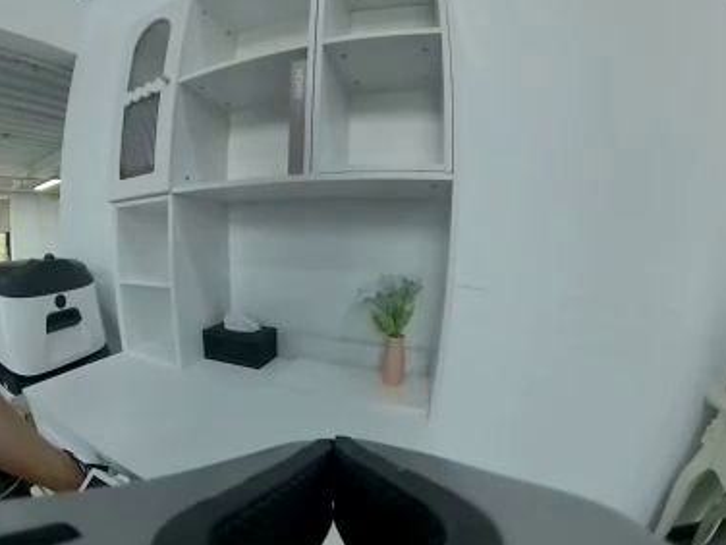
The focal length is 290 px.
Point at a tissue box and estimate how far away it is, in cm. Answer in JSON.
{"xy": [242, 344], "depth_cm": 82.9}
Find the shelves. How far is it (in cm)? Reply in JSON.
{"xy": [300, 62], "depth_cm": 54.0}
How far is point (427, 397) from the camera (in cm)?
68.6
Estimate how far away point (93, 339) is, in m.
1.052
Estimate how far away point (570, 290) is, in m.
0.656
